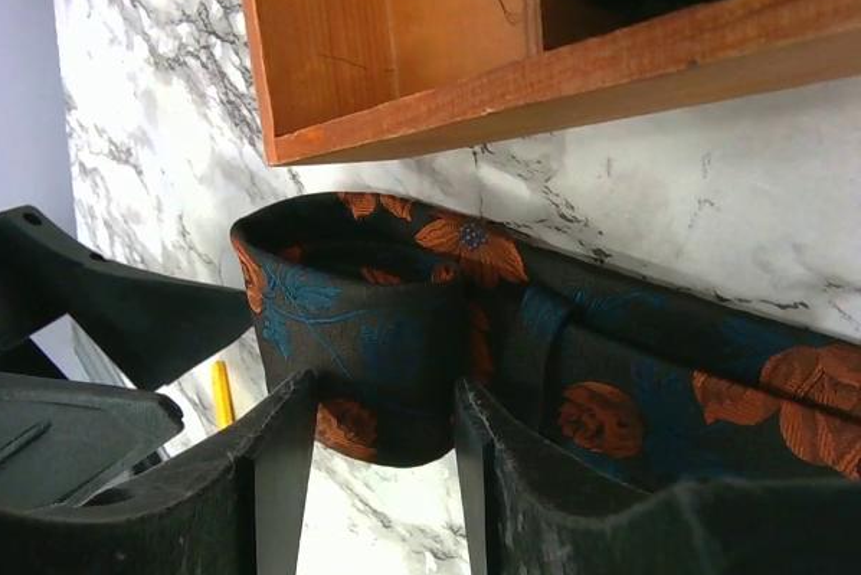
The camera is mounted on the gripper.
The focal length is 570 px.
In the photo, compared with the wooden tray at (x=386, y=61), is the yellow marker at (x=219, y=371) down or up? Down
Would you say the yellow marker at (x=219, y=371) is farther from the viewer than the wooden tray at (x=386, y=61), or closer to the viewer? Farther
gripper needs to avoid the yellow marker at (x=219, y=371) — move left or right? Right
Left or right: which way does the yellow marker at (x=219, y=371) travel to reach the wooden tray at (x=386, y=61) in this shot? Right
